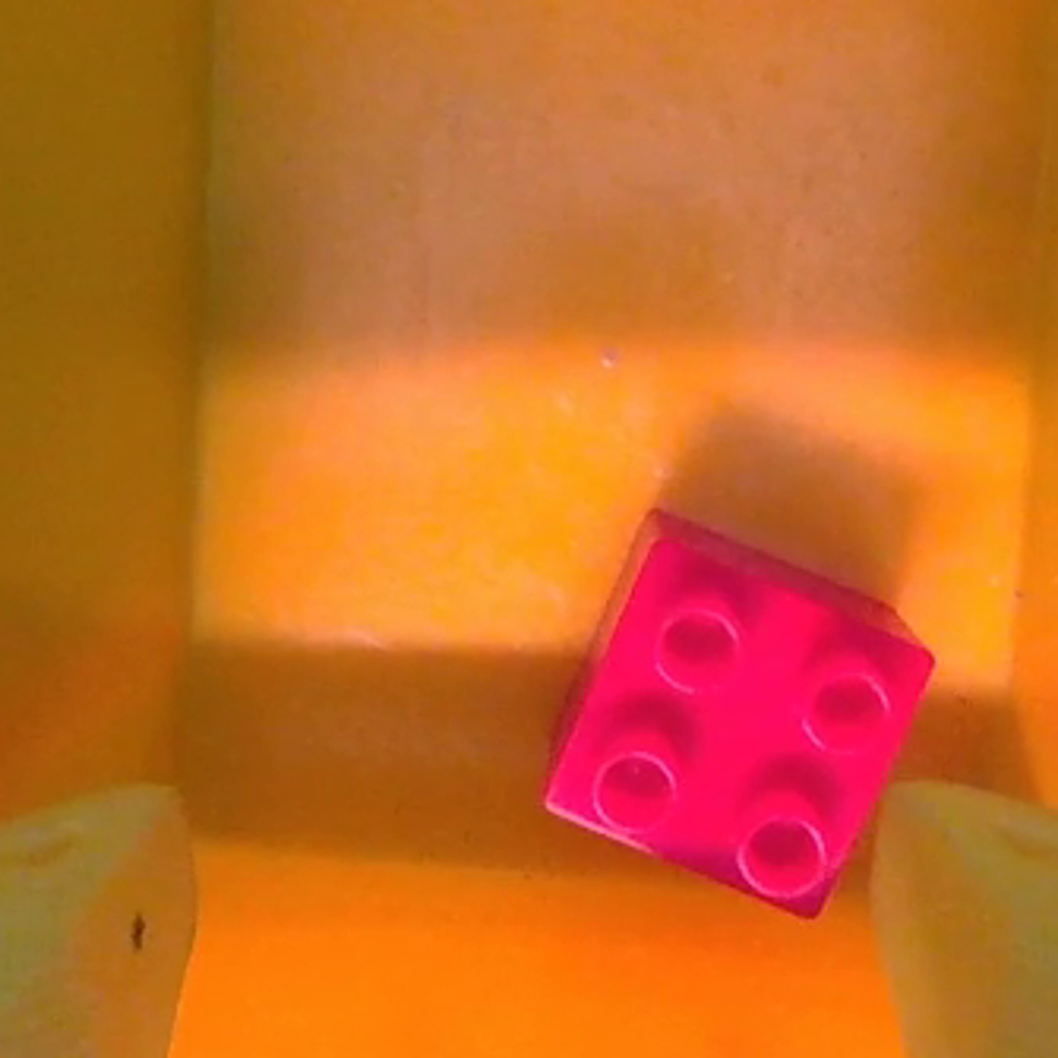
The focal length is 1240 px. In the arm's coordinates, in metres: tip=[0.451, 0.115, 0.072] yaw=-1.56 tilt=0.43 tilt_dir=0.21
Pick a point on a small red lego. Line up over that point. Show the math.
Small red lego: at (750, 690)
Where the gripper would land: (562, 701)
Gap right in the image ≈ 0.020 m
Gap up in the image ≈ 0.002 m
Image right, in the arm's axes = (cos(yaw), sin(yaw)) = (cos(-1.56), sin(-1.56)) = (0.011, -1.000)
Image up, in the arm's axes = (-sin(yaw), cos(yaw)) = (1.000, 0.011)
Move = gap right × image right + gap up × image up = 0.020 × (0.011, -1.000) + 0.002 × (1.000, 0.011) = (0.002, -0.020) m
Target = tip + move = (0.451, 0.115) + (0.002, -0.020) = (0.453, 0.095) m
Distance to move = √(0.002² + (-0.020)²) = 0.02010 m
Lined up before moving (within 0.02 m)? 0.02010 ≥ 0.02, so no
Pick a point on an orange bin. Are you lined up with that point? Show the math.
Orange bin: at (301, 118)
Where the gripper would land: (562, 701)
Gap right in the image ≈ -0.031 m
Gap up in the image ≈ 0.064 m
Image right, in the arm's axes = (cos(yaw), sin(yaw)) = (cos(-1.56), sin(-1.56)) = (0.011, -1.000)
Image up, in the arm's axes = (-sin(yaw), cos(yaw)) = (1.000, 0.011)
Move = gap right × image right + gap up × image up = -0.031 × (0.011, -1.000) + 0.064 × (1.000, 0.011) = (0.064, 0.032) m
Target = tip + move = (0.451, 0.115) + (0.064, 0.032) = (0.515, 0.147) m
Distance to move = √(0.064² + 0.032²) = 0.072 m
Lined up (within 0.02 m)? 0.072 ≥ 0.02, so no
